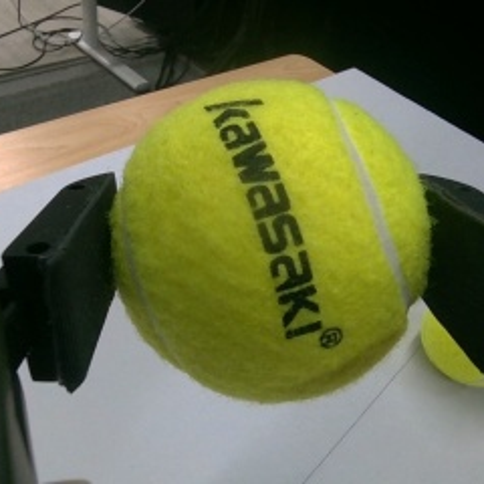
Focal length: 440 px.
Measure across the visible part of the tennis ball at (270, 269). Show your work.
True size ≈ 5.4 cm
Edges: (270, 81), (270, 402)
Size in pixels = 402 - 81 = 321 px
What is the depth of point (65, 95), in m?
1.742
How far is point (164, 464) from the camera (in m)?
0.232
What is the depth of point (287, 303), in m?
0.061
